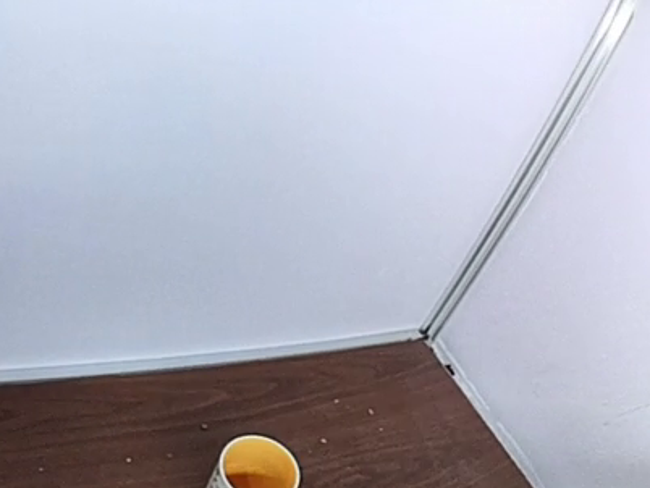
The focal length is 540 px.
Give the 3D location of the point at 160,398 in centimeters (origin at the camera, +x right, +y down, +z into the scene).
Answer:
(-22.5, 21.1, 70.3)

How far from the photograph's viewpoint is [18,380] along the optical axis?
2.049 feet

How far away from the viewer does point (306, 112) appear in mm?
627

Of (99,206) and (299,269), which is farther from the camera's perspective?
(299,269)

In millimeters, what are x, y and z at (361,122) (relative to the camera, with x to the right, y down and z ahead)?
(46, -154, 675)

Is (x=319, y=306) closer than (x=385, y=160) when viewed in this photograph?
No

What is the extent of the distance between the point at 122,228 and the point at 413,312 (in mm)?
602

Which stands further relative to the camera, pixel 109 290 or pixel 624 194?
pixel 624 194

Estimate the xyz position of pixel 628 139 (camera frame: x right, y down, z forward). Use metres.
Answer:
(0.478, -0.167, 0.760)

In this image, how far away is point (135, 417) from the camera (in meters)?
0.659

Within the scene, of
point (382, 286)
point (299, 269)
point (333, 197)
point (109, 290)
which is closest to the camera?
point (109, 290)

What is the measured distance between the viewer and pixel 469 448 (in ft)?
2.755

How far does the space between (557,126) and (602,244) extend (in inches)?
8.31

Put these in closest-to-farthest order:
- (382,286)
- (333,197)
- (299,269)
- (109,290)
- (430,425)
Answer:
(109,290)
(333,197)
(299,269)
(430,425)
(382,286)

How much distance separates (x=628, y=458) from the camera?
73.5cm

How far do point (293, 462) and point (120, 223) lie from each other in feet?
1.093

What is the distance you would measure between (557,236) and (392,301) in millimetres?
313

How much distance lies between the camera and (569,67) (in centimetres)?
79.9

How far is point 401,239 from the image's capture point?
86.8 cm

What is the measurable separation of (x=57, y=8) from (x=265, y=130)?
0.274 metres

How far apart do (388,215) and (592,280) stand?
0.355m

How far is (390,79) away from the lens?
0.654m

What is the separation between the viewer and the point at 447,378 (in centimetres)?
96.8
